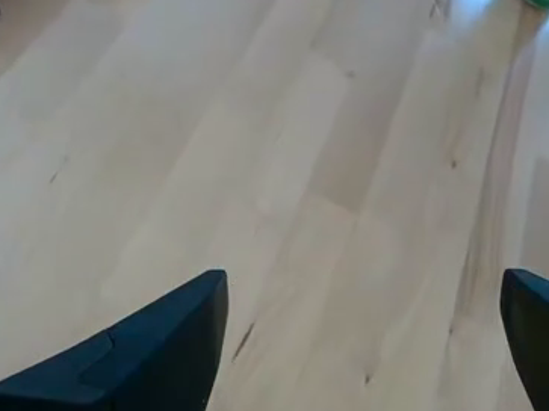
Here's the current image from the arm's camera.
Q1. The surface at (475, 283) to the surface at (530, 364), how far in cm? No need to be exact.
A1. roughly 31 cm

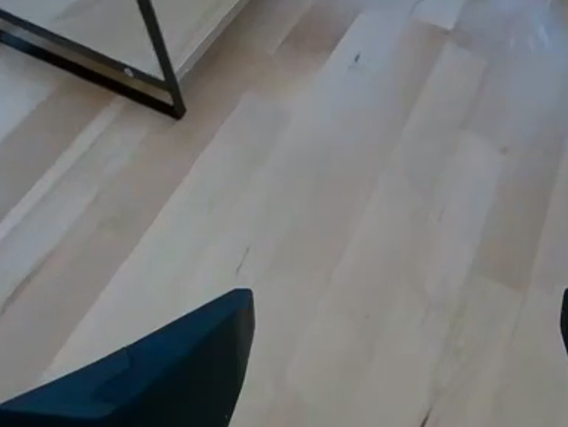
Q2. The surface at (239, 282) to the surface at (213, 370), how far in cm? No need to be exact.
A2. roughly 27 cm

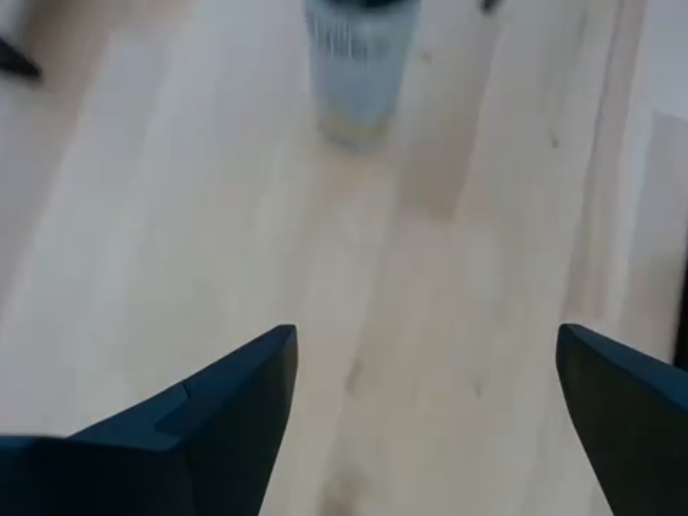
Q3. The surface at (672, 457) to the surface at (652, 68), how far in cm? No need to be exact.
A3. roughly 41 cm

